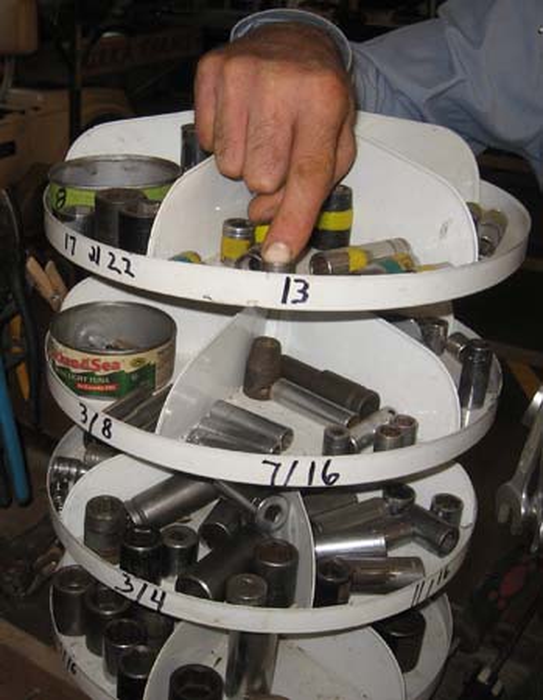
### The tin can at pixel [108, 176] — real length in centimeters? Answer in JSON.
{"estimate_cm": 9.0}

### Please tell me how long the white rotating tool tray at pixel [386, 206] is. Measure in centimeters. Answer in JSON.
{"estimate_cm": 30.5}

